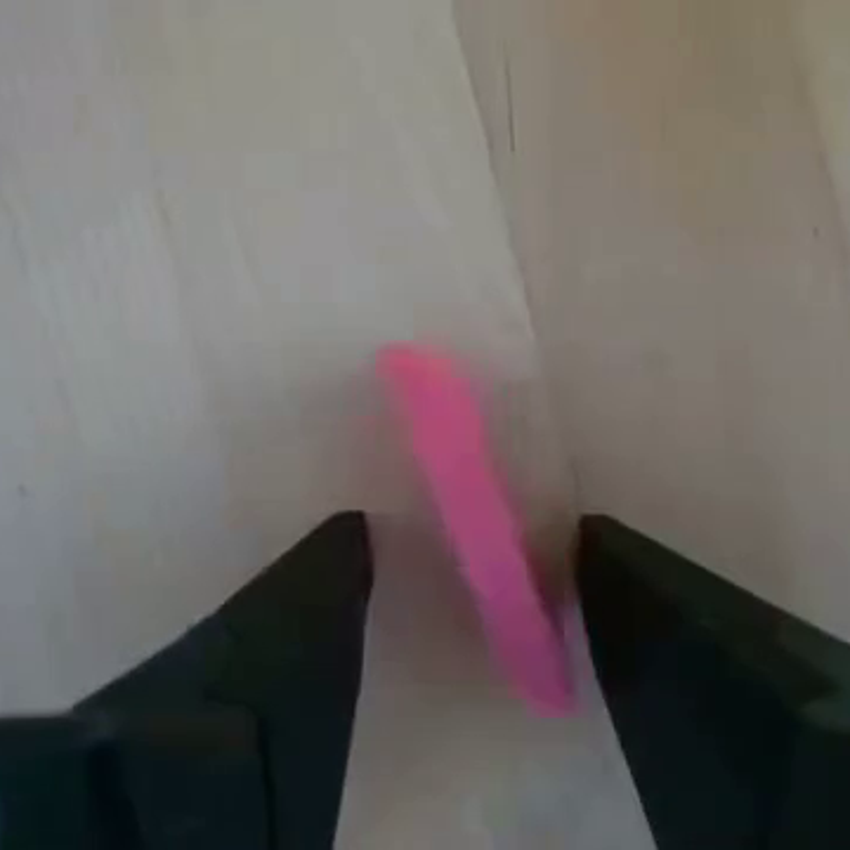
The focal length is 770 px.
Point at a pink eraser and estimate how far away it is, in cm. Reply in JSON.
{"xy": [449, 473], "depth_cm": 9.7}
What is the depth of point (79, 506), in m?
0.096
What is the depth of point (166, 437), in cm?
9.6
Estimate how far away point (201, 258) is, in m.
0.095
